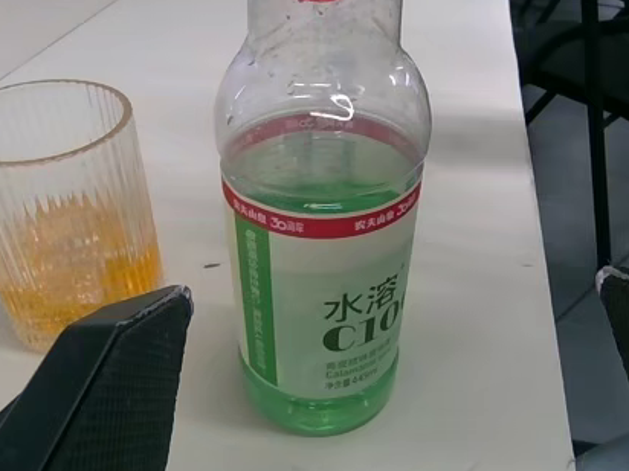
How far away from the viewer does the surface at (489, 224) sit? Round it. 33 centimetres.
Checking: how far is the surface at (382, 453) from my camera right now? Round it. 22 centimetres.
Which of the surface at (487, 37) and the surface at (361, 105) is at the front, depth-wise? The surface at (361, 105).
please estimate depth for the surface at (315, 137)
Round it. 16 centimetres.
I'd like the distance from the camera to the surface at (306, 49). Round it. 15 centimetres.
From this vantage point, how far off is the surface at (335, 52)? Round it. 16 centimetres.
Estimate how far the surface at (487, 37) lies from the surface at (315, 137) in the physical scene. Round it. 44 centimetres.
